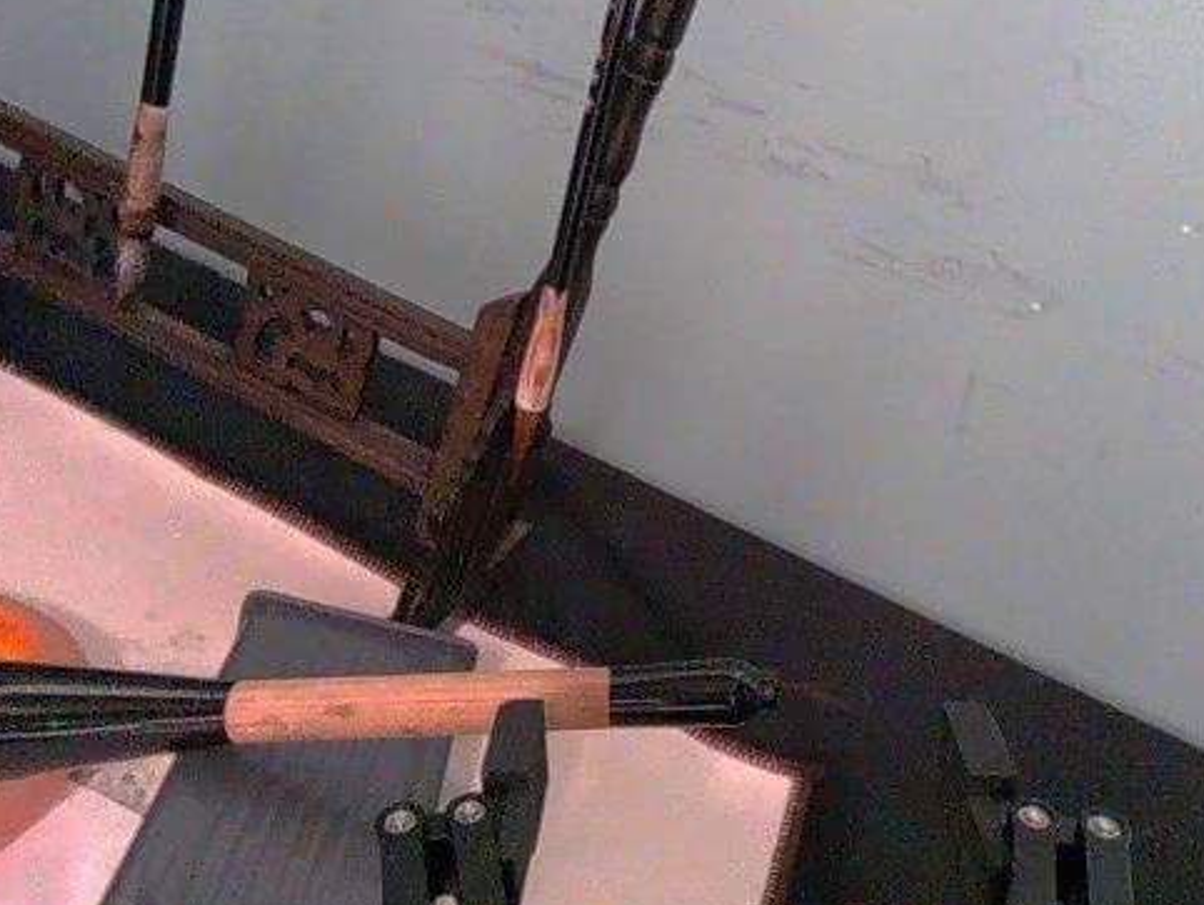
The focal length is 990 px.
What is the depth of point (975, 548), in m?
0.460
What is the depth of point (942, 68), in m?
0.392
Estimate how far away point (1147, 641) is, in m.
0.452
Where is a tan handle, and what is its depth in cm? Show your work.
Position in the image: (395, 706)
Endpoints: (225, 712), (607, 699)
Apparent size = √((607 − 225)² + (712 − 699)²) = 382 px
Physical size ≈ 8.2 cm
Distance from the camera = focal length × physical size ÷ apparent size = 990 × 8.2 ÷ 382 = 21.3 cm
